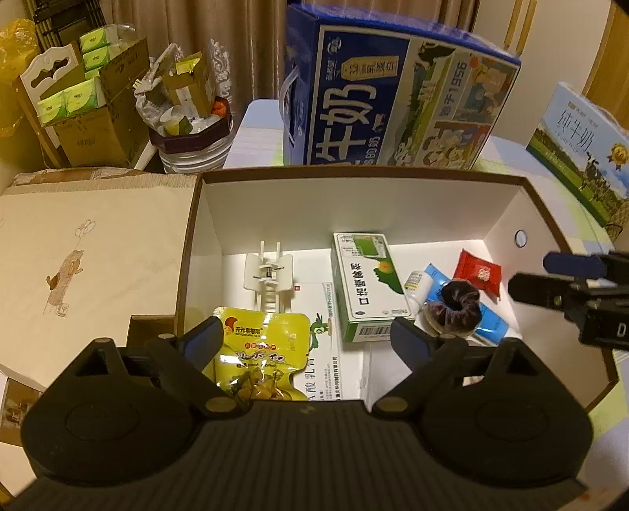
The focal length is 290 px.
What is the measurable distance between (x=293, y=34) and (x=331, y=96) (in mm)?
81

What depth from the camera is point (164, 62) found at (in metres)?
0.757

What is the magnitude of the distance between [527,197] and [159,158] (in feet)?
3.679

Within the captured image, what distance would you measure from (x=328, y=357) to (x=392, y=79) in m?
0.263

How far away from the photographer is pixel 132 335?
1.283ft

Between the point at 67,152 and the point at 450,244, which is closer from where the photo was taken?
the point at 450,244

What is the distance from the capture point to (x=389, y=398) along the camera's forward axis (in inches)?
2.45

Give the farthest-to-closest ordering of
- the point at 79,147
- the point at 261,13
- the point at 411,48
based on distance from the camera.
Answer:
1. the point at 261,13
2. the point at 79,147
3. the point at 411,48

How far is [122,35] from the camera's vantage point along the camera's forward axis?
2.468ft

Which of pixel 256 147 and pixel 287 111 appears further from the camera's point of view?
pixel 256 147

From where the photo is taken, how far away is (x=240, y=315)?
23.1 centimetres

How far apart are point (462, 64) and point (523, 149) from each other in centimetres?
45.6

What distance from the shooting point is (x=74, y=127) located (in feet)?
2.191

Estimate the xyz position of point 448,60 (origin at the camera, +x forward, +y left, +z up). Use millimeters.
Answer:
(231, -146, 195)

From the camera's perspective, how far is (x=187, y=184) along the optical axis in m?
0.769

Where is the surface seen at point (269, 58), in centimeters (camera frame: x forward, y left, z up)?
(117.3, 18.2, 90.3)

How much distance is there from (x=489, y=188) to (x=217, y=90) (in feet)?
4.857

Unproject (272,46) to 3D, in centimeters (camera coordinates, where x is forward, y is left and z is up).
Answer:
(112.0, 16.4, 93.7)

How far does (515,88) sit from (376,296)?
0.995 m

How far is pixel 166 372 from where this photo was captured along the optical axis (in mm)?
72

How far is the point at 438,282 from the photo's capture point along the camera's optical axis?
30.2 cm

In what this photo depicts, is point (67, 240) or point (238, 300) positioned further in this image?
point (67, 240)

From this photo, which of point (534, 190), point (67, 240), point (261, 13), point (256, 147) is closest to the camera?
point (534, 190)
